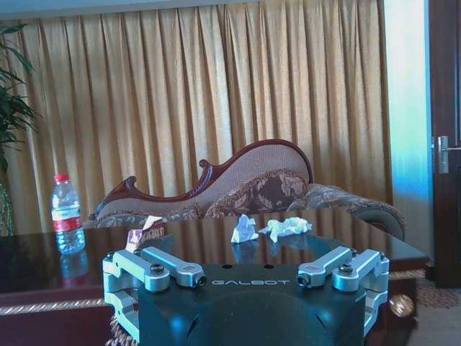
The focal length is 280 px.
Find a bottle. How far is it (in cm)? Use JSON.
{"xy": [65, 201], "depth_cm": 71.1}
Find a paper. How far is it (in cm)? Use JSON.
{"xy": [243, 231], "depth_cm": 68.8}
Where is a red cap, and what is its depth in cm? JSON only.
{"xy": [61, 179], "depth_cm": 71.0}
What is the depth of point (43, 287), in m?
0.55
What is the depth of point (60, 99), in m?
2.57
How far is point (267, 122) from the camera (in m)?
2.67
